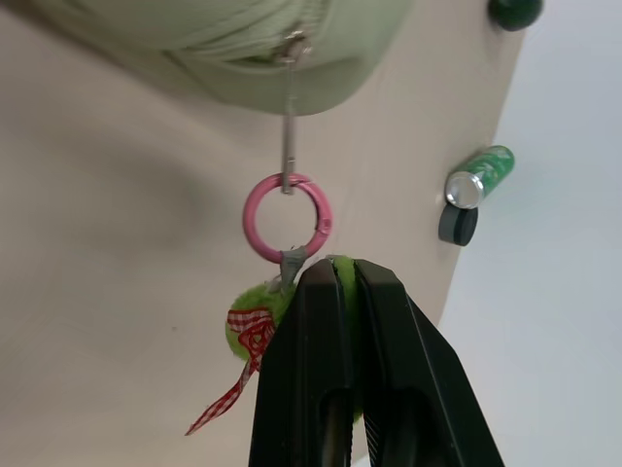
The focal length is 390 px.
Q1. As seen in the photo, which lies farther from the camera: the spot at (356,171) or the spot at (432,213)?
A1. My answer is the spot at (432,213).

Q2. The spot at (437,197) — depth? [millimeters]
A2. It's roughly 518mm from the lens.

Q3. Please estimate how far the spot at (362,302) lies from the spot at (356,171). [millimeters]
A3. 284mm

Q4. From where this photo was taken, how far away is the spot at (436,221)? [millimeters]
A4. 533mm.

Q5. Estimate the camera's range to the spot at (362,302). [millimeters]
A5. Roughly 75mm.

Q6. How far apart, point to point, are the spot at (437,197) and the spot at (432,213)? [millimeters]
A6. That's roughly 22mm.

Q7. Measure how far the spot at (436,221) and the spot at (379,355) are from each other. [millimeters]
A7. The distance is about 502mm.

